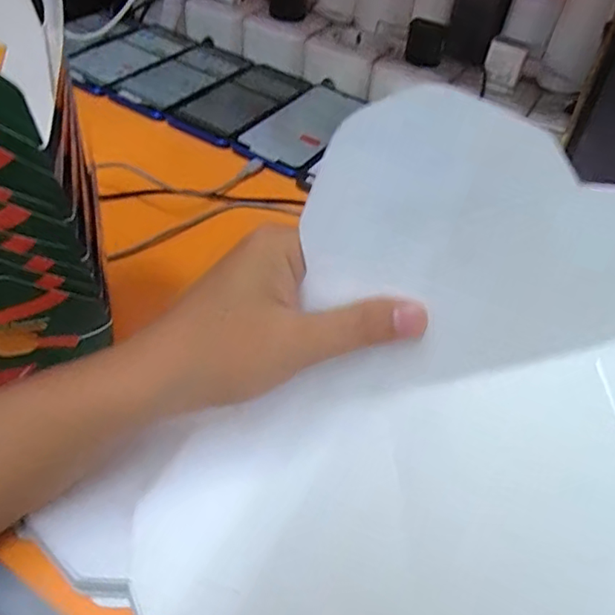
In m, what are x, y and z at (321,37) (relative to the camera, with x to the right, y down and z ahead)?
(0.016, -0.291, 0.590)

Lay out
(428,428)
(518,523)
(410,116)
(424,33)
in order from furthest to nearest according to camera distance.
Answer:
1. (424,33)
2. (428,428)
3. (518,523)
4. (410,116)

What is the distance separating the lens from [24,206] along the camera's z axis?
0.20 m

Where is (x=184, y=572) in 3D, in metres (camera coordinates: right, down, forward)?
(-0.051, 0.110, 0.228)

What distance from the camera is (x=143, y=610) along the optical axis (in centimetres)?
22.3

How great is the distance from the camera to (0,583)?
239mm

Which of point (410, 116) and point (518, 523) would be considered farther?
point (518, 523)

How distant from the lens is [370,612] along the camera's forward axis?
0.21 meters

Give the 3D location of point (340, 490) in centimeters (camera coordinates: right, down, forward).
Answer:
(1.4, 7.7, 22.9)

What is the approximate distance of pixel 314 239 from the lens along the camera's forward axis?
206mm

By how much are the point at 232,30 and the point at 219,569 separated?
579mm

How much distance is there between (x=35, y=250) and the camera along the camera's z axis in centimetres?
21.1

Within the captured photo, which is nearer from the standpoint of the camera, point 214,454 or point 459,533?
point 459,533

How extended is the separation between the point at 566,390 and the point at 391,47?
0.49 metres

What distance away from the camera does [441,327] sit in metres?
0.22

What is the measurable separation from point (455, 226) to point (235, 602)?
0.565 ft

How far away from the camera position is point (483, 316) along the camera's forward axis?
21.4 cm

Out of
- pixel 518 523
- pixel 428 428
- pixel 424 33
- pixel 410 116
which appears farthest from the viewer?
pixel 424 33

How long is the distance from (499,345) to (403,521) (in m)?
0.08

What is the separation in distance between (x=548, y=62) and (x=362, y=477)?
1.728 feet

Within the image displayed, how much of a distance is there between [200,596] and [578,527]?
0.15 metres

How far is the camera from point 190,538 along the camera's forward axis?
0.767ft

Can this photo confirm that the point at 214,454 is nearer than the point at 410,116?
No
